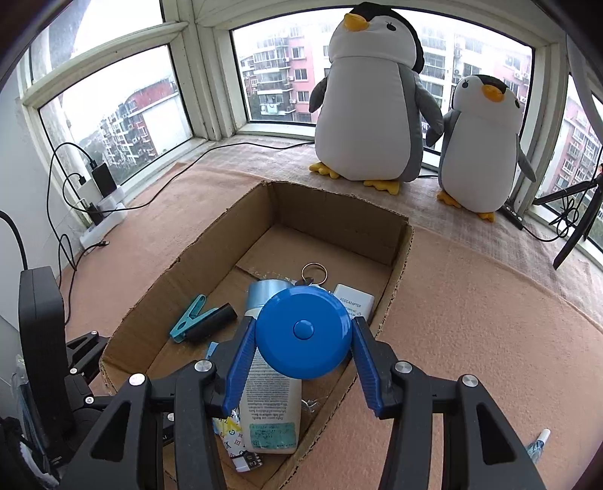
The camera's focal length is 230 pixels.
distance camera the spot at pixel <444, 392>
[mm] Leave out the unit.
63
Is the spot at pixel <387, 285> further away from the camera than the blue round tape measure at <303, 330>? Return a boolean.
true
Now find how far the spot at pixel <455, 169> is from the blue round tape measure at <303, 330>. [mm] Leave out the unit.
311
Estimate the camera's range to the spot at pixel <490, 310>. [mm] Leave out the unit.
187
Distance of the spot at pixel <444, 392> relative to the spot at pixel <351, 299> (mm)? Leave out the unit.
121
